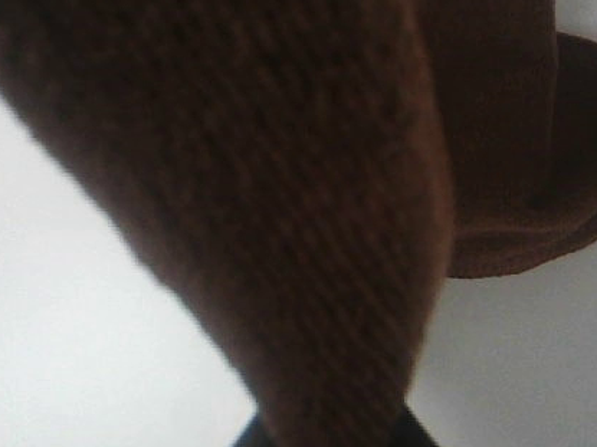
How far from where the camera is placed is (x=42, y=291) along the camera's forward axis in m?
0.235

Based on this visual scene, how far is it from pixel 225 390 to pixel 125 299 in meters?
0.043

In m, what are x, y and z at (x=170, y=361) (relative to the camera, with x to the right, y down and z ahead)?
(-0.039, 0.042, 0.222)

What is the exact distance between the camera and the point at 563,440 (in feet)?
0.597

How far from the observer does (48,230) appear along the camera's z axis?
0.238 m

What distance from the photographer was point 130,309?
0.747 ft

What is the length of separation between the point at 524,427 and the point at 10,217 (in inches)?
6.77

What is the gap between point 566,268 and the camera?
0.620 ft

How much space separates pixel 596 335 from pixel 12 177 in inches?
7.38

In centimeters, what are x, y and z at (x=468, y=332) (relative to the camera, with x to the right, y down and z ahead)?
(4.6, 2.9, 19.2)

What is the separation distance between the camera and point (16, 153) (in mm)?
246

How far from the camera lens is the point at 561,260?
0.622ft

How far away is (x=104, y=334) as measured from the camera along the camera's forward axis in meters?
0.228

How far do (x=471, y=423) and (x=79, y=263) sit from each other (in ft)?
0.427

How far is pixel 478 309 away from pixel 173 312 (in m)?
0.093

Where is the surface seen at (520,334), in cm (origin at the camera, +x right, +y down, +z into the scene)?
(5.8, 2.9, 18.8)

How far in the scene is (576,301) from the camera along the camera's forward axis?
187mm
